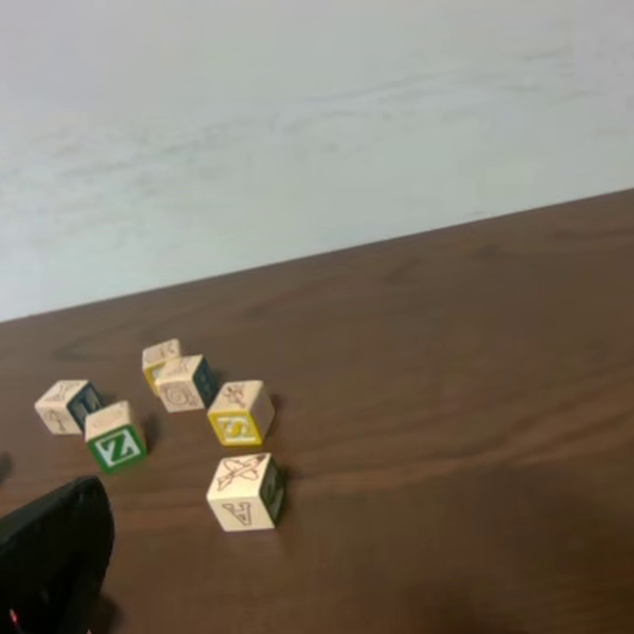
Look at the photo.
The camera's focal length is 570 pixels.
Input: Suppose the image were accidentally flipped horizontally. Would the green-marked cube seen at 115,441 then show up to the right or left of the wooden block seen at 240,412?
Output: right
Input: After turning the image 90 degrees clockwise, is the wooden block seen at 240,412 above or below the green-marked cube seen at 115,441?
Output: below
